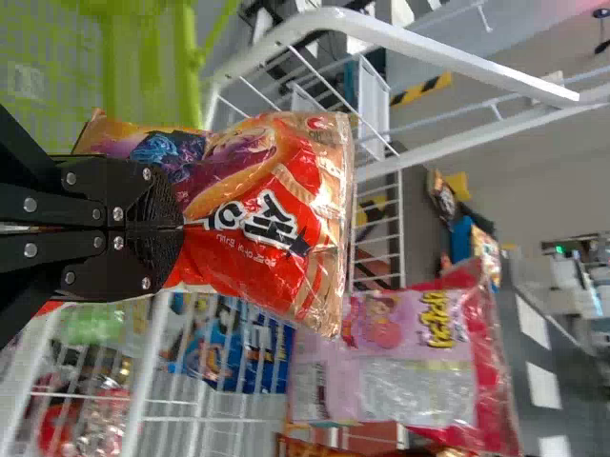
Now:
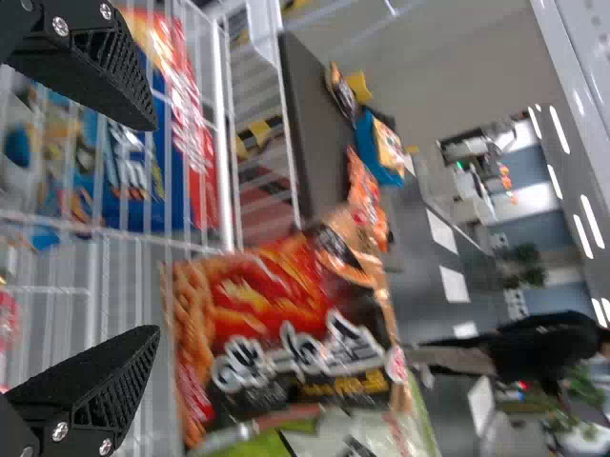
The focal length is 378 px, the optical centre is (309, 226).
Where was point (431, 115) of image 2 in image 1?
[534, 219]
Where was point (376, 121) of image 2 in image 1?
[474, 228]
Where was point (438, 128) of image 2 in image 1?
[541, 233]
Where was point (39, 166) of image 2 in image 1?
[188, 317]
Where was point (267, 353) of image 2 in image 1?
out of view
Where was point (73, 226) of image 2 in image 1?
[207, 375]
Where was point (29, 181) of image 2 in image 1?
[179, 327]
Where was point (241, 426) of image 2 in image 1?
out of view
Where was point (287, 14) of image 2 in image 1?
[394, 110]
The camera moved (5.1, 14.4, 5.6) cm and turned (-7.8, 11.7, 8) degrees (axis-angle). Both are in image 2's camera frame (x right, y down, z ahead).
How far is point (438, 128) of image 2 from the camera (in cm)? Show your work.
In image 1: (541, 233)
Lens distortion: small
Corrected for the turn = (541, 233) rotated by (7.8, -11.7, -8) degrees = (443, 158)
Shift in y = 158 - 128 = 30 px
Pixels from centre = 158 - 226 = -68 px
Depth = (focal length * move down - pixels from centre * move ahead) / shift = (378 * 14.4 - (-68) * 5.6) / 30 = (5443.2 - (-380.8)) / 30 = 5824 / 30 = 194.1 cm
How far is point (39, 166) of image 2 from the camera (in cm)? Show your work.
In image 1: (188, 317)
Lens distortion: small
Corrected for the turn = (188, 317) rotated by (7.8, -11.7, -8) degrees = (112, 292)
Shift in y = 292 - 166 = 126 px
Pixels from centre = 292 - 226 = 66 px
Depth = (focal length * move down - pixels from centre * move ahead) / shift = (378 * 14.4 - 66 * 5.6) / 126 = (5443.2 - 369.6) / 126 = 5073.6 / 126 = 40.3 cm
